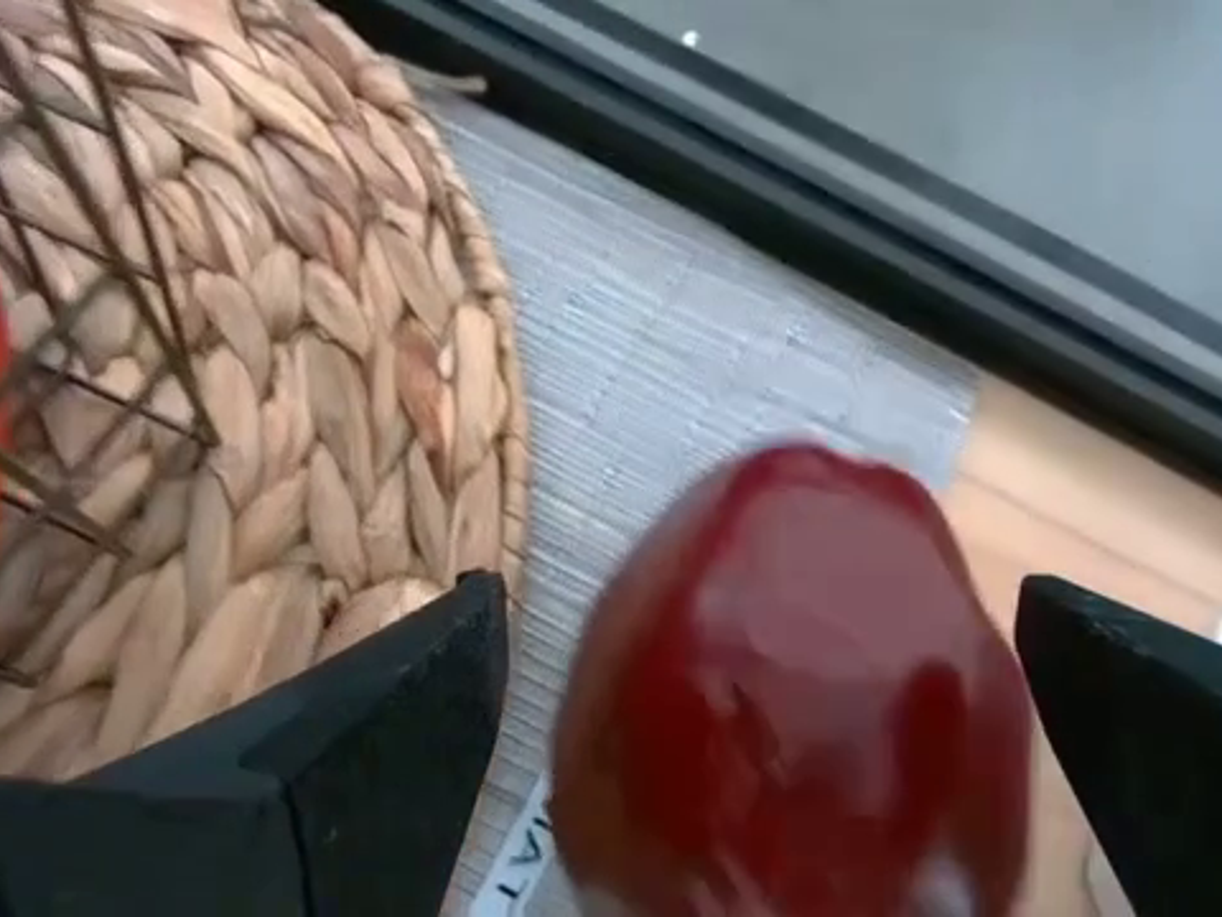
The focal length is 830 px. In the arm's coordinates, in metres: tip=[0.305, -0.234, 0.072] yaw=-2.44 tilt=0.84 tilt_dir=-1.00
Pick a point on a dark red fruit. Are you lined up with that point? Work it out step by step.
Dark red fruit: at (795, 689)
Where the gripper would land, going straight down: (758, 630)
Error right in the image ≈ 0.005 m
Error up in the image ≈ -0.008 m
Image right, in the arm's axes = (cos(yaw), sin(yaw)) = (cos(-2.44), sin(-2.44)) = (-0.764, -0.645)
Image up, in the arm's axes = (-sin(yaw), cos(yaw)) = (0.645, -0.764)
Move = error right × image right + error up × image up = 0.005 × (-0.764, -0.645) + (-0.008) × (0.645, -0.764) = (-0.009, 0.003) m
Goal = tip + move = (0.305, -0.234) + (-0.009, 0.003) = (0.296, -0.231) m
Distance to move = √((-0.009)² + 0.003²) = 0.009 m
Lined up (within 0.02 m)? 0.009 < 0.02, so yes
